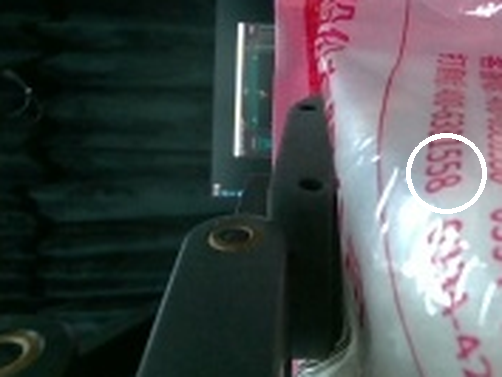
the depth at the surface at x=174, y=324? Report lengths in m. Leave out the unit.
0.07

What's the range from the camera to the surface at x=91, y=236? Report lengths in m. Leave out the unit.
2.51

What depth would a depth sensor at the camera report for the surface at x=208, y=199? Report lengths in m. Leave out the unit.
2.40

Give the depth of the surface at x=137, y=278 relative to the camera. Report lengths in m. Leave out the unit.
2.50

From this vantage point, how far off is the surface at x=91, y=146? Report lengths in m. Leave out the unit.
2.46

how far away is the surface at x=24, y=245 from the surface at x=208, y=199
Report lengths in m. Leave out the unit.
0.73

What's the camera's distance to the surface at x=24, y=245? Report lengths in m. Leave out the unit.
2.56

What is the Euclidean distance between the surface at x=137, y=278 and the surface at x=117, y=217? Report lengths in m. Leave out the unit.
0.25

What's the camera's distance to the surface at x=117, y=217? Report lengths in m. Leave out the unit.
2.48

